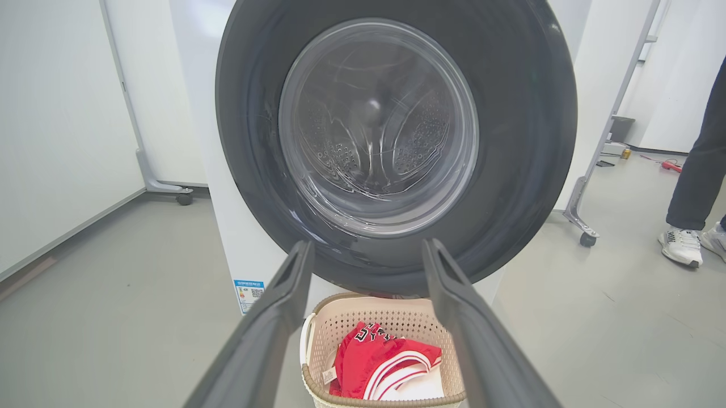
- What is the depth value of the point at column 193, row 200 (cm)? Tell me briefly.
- Around 101.6 centimetres.
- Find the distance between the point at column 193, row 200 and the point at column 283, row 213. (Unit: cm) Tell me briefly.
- Approximately 78.1 centimetres.
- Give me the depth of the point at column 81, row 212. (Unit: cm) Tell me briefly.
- It's 77.7 centimetres away.
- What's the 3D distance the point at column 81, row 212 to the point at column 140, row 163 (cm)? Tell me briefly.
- It comes to 24.0 centimetres.
